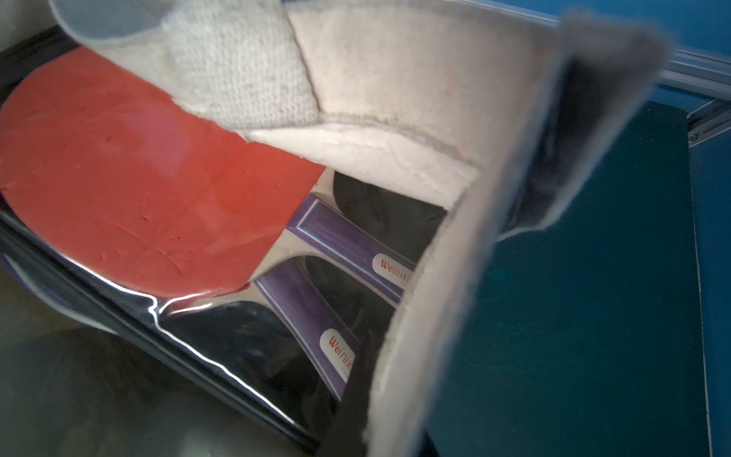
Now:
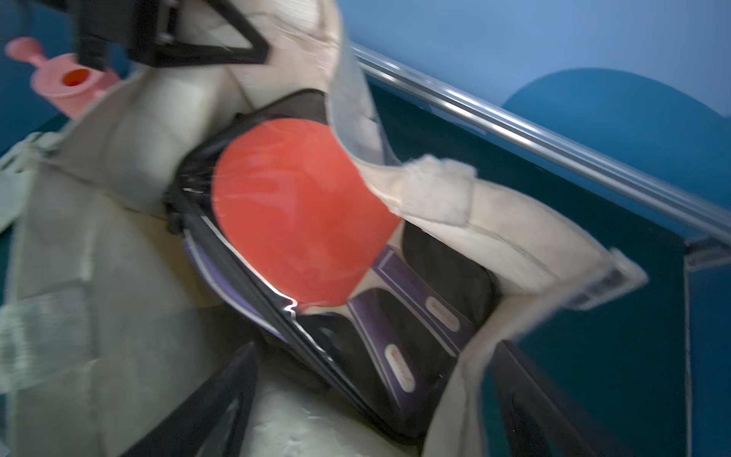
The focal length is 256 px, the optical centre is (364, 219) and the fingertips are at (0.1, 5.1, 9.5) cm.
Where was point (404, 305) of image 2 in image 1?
[345, 272]
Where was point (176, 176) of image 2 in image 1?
out of view
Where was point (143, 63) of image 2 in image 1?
out of view
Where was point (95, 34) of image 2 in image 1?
out of view
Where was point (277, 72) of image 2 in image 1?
out of view
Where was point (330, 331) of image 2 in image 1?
[237, 331]
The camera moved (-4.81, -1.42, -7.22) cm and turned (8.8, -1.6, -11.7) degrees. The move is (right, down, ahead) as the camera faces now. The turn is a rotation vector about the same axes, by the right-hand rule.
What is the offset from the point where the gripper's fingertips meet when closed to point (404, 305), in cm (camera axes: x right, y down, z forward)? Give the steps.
In image 1: (345, 272)
Lens distortion: small
With the camera's turn undone = (345, 272) rotated by (-8.8, 1.6, 11.7) degrees = (337, 310)
Shift in x = 337 - 404 = -67 px
Pixels from centre = 337 - 364 = -27 px
Depth = (focal length × move right - pixels from centre × move ahead) / shift = (256 × (-4.81) - (-27) × (-7.22)) / (-67) = (-1231.36 - 194.94) / (-67) = -1426.3 / (-67) = 21.3 cm
Right of the camera ≈ 3.3 cm
Down from the camera ≈ 6.7 cm
Offset = (right, down, depth) - fingertips = (3.3, 6.7, 21.3) - (0.1, 5.1, 9.5) = (3.2, 1.6, 11.8) cm
Between the fingers? no
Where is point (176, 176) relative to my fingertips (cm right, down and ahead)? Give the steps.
In image 1: out of view, so can't triangulate
Estimated depth ≈ 19.7 cm
Right of the camera ≈ -14.5 cm
Down from the camera ≈ -3.0 cm
Offset = (right, down, depth) - fingertips = (-14.5, -3.0, 19.7) - (0.1, 5.1, 9.5) = (-14.6, -8.1, 10.2) cm
Between the fingers? no
